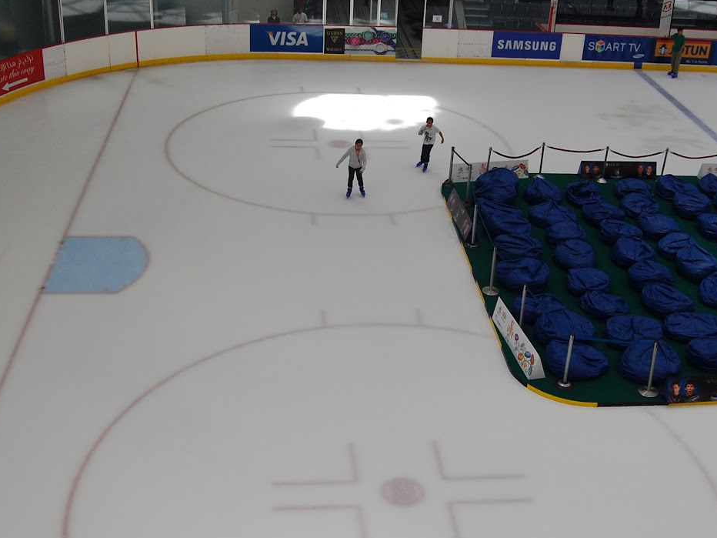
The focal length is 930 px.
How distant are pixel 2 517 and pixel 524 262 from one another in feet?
27.2

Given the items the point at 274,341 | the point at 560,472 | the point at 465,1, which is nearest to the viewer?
the point at 560,472

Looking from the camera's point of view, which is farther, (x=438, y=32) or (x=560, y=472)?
(x=438, y=32)

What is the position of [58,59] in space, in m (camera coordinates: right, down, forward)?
(-7.18, -5.01, 22.70)

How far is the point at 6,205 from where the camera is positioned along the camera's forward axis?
16.6m

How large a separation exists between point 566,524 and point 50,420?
20.3ft

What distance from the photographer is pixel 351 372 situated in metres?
12.5

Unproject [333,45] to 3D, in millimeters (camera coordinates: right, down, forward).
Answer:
(-685, -6226, 26029)

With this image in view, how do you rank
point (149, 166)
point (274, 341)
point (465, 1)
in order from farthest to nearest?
point (465, 1) → point (149, 166) → point (274, 341)

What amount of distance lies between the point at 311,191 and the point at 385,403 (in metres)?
6.79

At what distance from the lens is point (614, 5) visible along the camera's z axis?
29097mm

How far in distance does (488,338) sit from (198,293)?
14.5 ft

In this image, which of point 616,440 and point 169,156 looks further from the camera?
point 169,156

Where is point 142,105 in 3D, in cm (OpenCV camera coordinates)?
(-495, -377, 2170)

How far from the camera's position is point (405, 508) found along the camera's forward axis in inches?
400

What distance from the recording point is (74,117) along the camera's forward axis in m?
20.8

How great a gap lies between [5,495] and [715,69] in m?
24.0

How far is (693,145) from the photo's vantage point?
69.7 ft

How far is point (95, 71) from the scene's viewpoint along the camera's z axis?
2364cm

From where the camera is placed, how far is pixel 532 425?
11.6m

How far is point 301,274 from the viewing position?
14764 millimetres

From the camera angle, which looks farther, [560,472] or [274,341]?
[274,341]

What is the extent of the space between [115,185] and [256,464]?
27.6ft
